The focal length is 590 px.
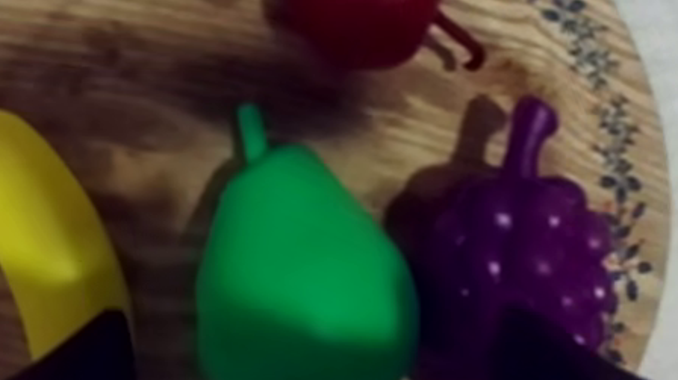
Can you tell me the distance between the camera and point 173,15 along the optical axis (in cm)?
18.9

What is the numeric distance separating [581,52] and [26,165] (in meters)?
0.197

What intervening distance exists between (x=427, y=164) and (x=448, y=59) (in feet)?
0.127

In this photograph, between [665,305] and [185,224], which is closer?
[185,224]

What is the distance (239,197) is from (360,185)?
53mm

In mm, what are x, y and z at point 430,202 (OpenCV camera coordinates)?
(33, 4, 208)

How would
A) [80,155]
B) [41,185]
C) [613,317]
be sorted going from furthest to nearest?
[613,317] > [80,155] > [41,185]

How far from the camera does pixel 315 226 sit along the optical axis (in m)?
0.155

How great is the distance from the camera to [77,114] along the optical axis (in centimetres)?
18.6

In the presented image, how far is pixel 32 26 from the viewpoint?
177 mm

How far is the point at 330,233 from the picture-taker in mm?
154

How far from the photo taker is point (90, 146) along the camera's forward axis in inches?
7.38

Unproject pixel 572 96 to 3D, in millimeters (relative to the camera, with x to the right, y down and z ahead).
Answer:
(88, -36, 207)

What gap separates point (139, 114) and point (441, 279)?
0.370 feet

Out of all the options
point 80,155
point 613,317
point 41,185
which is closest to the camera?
point 41,185

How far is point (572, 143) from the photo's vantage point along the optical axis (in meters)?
0.209

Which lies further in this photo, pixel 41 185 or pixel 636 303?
pixel 636 303

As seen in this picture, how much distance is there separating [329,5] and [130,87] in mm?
75

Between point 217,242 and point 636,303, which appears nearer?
point 217,242

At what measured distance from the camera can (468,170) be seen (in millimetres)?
210

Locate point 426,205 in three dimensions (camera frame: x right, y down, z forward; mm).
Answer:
(31, 5, 208)

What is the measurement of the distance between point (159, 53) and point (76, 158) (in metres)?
0.046

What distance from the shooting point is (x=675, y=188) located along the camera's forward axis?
22.9cm
